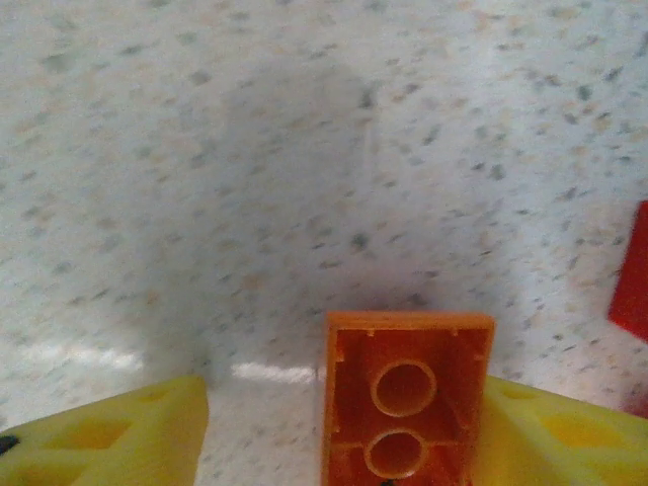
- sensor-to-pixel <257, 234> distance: 9 cm.
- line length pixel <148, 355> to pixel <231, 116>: 6 cm.
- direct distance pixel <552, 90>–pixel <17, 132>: 11 cm.
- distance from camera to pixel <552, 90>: 9 cm.
